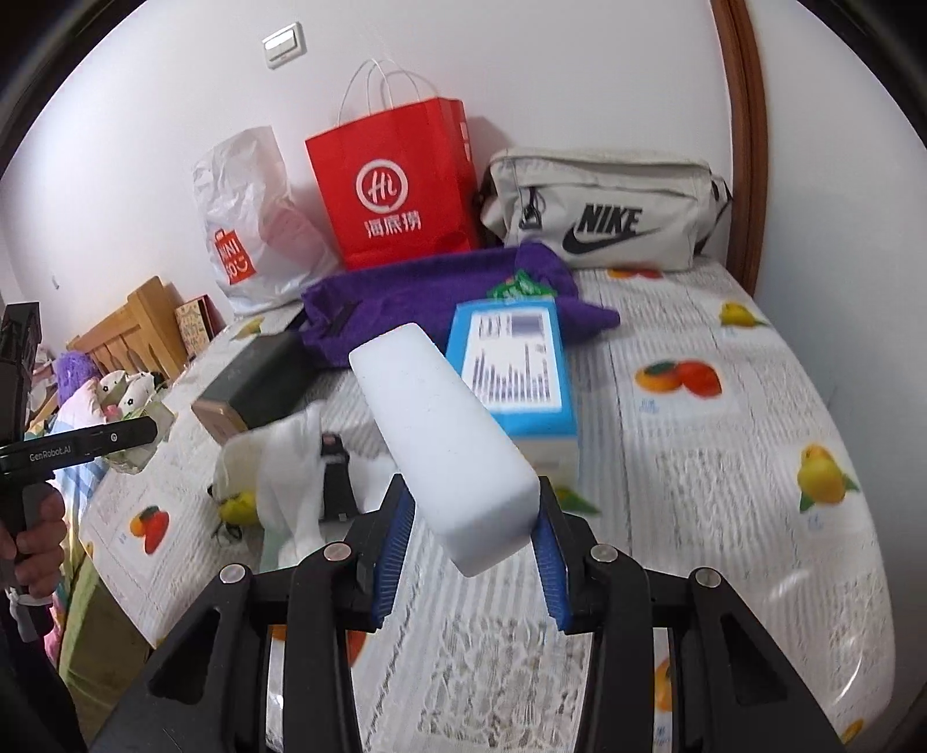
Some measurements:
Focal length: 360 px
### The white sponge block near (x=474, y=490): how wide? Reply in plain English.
Somewhere near 0.033 m.

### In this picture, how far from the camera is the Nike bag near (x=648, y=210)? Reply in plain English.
Close to 0.398 m.

